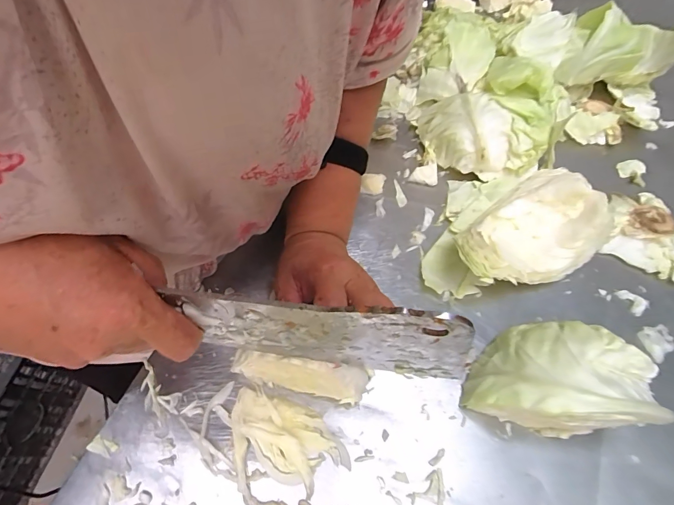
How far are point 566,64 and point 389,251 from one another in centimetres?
31.9

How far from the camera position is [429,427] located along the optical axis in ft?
1.014

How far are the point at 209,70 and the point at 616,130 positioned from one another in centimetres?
50.1

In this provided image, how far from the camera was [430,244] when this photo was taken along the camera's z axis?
38.9cm

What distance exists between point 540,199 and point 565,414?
0.203m

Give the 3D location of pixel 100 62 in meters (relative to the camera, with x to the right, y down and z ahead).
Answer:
(-0.083, -0.066, 0.132)

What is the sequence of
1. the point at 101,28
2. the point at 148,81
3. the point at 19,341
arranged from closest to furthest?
the point at 101,28 → the point at 148,81 → the point at 19,341

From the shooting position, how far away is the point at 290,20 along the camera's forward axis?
6.50 inches

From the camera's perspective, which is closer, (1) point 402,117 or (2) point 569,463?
(2) point 569,463

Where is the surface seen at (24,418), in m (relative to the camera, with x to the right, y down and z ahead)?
(-0.733, 0.389, 0.846)

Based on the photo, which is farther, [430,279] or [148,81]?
[430,279]

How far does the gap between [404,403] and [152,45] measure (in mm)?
296

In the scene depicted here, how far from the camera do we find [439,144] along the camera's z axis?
0.432m

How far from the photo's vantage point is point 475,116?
411 millimetres

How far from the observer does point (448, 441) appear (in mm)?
303

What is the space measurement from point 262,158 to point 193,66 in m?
0.062

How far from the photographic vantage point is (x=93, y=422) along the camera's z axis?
0.988 meters

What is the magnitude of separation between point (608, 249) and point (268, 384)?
36.4cm

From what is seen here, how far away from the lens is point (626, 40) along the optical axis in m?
0.458

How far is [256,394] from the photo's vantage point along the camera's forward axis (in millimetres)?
298

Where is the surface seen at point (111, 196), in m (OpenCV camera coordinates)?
(-0.108, -0.027, 0.179)

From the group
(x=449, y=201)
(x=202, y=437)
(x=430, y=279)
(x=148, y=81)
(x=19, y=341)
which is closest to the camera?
(x=148, y=81)

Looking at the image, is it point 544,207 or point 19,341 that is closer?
point 19,341
